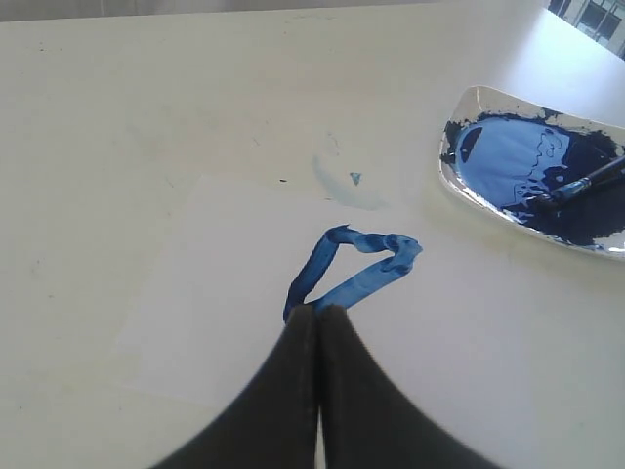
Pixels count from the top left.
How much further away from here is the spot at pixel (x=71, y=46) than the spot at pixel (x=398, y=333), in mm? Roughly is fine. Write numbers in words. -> Two hundred thirty-six millimetres
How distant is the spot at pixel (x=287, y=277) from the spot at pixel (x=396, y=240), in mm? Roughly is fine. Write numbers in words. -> One hundred eleven millimetres
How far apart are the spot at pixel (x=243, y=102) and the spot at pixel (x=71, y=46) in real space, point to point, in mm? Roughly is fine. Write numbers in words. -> Two hundred thirty-three millimetres
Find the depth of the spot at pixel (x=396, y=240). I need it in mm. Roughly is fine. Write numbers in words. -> Four hundred thirty-six millimetres
